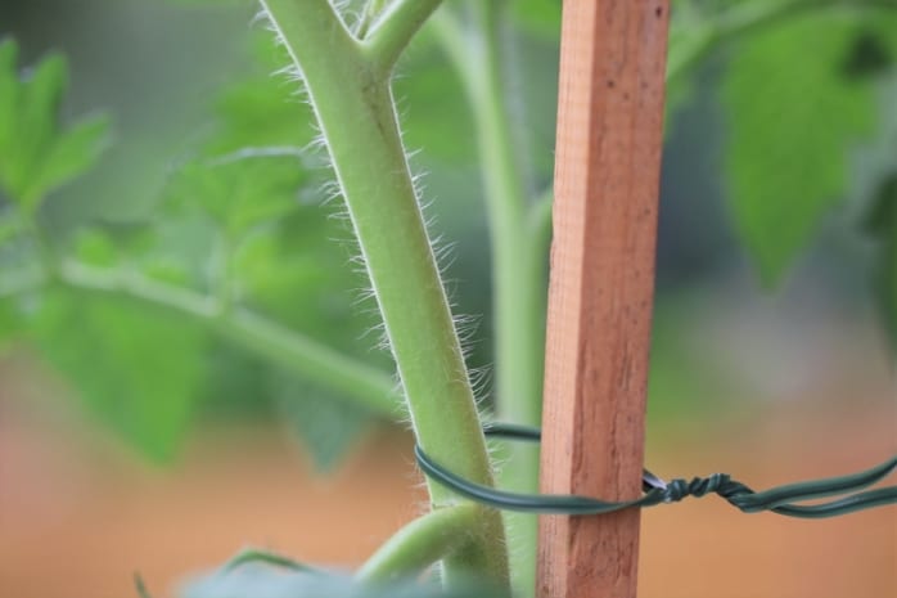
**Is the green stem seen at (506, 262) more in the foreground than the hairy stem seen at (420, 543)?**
No.

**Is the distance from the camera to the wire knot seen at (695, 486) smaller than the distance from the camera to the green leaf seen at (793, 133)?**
Yes.

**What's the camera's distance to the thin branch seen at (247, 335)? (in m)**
Around 0.411m.

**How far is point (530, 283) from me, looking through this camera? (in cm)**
Around 40.8cm.

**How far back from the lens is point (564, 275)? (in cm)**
Around 28.3cm.

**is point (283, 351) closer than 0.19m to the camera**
No.

